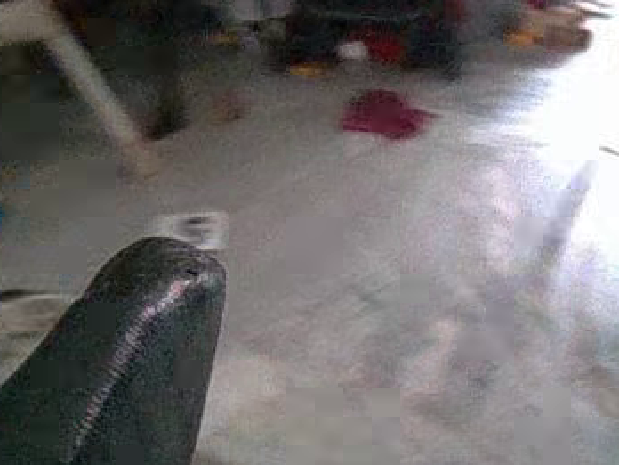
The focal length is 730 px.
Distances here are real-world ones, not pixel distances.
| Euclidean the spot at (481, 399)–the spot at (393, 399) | 0.127 m |
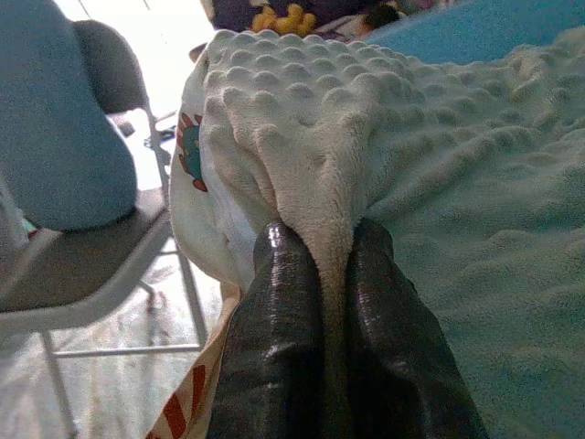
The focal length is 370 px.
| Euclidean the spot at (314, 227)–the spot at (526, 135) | 0.111 m |
